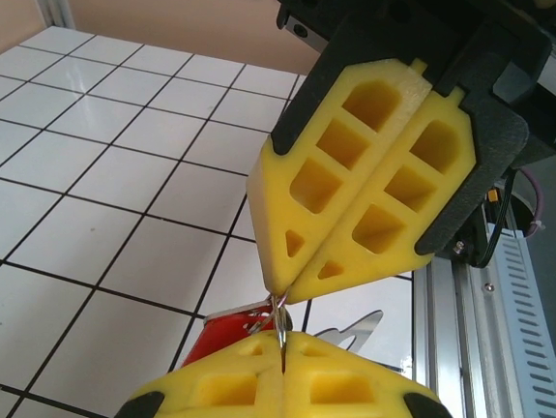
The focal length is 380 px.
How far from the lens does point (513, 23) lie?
0.297ft

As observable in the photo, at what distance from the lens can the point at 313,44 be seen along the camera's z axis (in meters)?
0.14

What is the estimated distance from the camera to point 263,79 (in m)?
0.66

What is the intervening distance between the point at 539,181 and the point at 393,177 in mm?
550

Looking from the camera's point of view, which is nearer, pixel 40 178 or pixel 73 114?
pixel 40 178

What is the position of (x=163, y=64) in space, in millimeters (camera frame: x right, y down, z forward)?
(-201, -255, 671)

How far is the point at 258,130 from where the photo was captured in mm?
558

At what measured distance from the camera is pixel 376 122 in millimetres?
94

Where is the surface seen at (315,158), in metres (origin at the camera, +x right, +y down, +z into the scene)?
(0.009, -0.012, 0.092)

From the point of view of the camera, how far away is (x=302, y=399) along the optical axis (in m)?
0.06

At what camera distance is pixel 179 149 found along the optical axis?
0.51 metres

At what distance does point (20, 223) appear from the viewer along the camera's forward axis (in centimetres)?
40.3

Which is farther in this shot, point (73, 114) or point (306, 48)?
point (306, 48)

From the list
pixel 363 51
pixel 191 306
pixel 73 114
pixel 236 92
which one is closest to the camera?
pixel 363 51

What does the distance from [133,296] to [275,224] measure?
0.31 m

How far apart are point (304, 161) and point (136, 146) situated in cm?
46.6

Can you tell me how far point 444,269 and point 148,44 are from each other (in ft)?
2.31

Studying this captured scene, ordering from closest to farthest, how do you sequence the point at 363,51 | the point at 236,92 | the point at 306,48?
the point at 363,51 → the point at 236,92 → the point at 306,48

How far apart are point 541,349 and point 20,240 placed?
523 mm

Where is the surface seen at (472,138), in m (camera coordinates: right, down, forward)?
(0.047, -0.017, 0.093)

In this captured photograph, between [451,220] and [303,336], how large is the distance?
0.05 meters

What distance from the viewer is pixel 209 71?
666 mm

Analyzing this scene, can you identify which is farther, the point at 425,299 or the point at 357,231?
the point at 425,299
